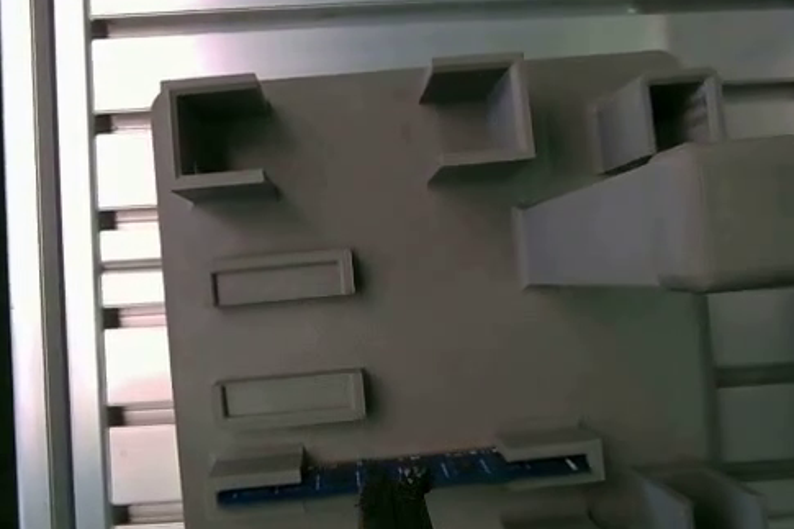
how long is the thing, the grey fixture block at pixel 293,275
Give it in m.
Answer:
0.055 m, roughly.
